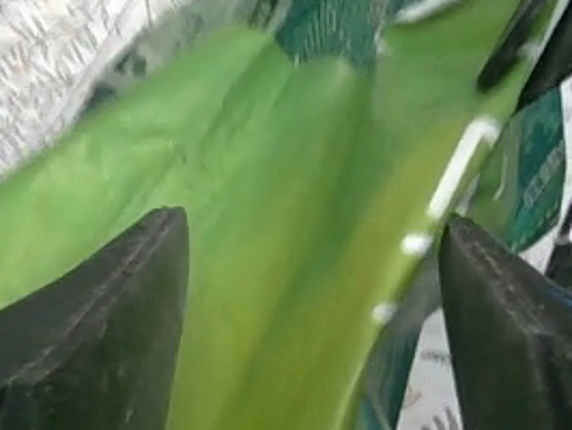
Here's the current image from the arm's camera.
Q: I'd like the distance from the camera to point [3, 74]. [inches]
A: 11.7 in.
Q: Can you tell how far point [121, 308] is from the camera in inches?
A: 4.0 in.
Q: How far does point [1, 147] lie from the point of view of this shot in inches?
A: 11.6 in.
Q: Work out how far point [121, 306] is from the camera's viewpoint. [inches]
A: 4.0 in.
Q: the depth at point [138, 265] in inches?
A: 4.5 in.
